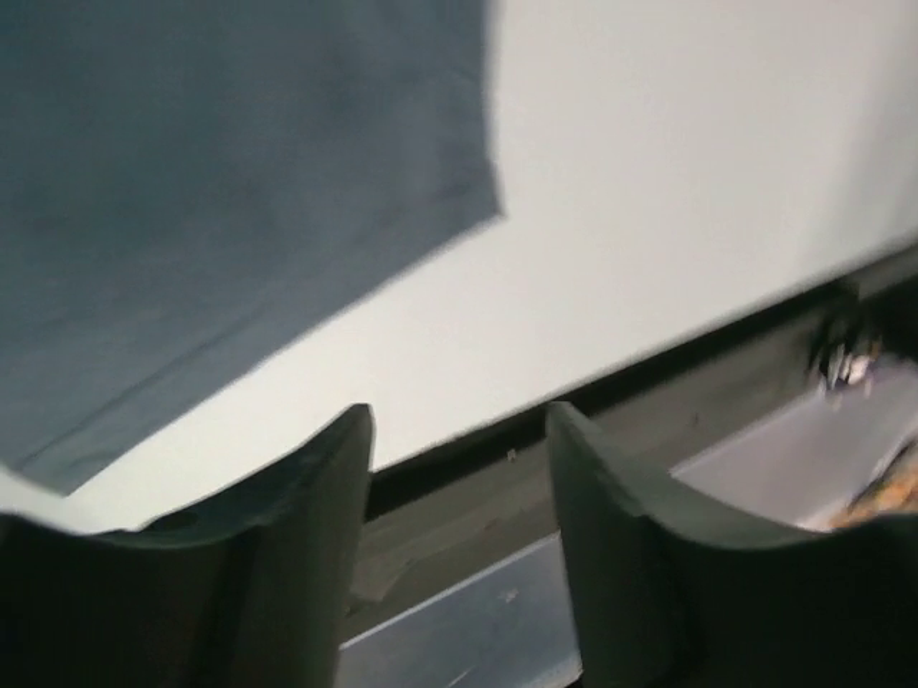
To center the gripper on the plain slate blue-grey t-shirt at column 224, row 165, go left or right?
left

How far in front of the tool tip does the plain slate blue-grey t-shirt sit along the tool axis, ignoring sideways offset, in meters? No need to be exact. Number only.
0.07

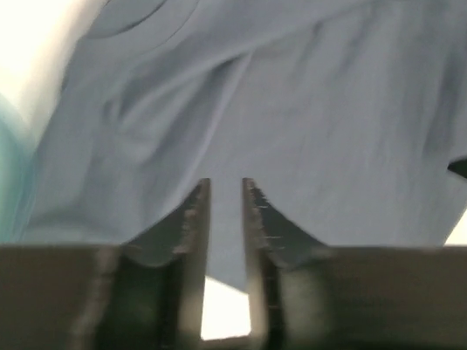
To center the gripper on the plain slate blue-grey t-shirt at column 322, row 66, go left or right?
right

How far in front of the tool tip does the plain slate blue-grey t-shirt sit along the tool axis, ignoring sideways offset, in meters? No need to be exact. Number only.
0.21

